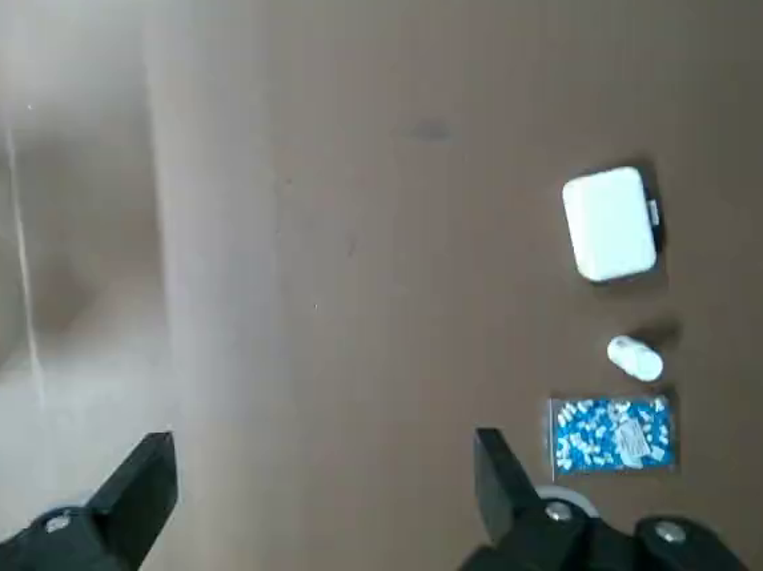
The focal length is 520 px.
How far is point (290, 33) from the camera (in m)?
0.548
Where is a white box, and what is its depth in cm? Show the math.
Position in the image: (611, 224)
Edges: (604, 168), (628, 277)
Size in the image = sqrt((628 - 604)^2 + (277 - 168)^2) = 112 px
Real size: about 11.5 cm
Depth = focal length * real size / size in the image = 520 * 11.5 / 112 = 53.4 cm
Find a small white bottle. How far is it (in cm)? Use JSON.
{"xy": [634, 357], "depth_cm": 52.1}
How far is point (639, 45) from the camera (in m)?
0.537
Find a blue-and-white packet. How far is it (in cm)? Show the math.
Position in the image: (609, 435)
Edges: (548, 439), (676, 431)
Size in the image = sqrt((676 - 548)^2 + (439 - 431)^2) = 128 px
Real size: about 14.0 cm
Depth = focal length * real size / size in the image = 520 * 14.0 / 128 = 56.9 cm
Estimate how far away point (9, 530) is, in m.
0.613
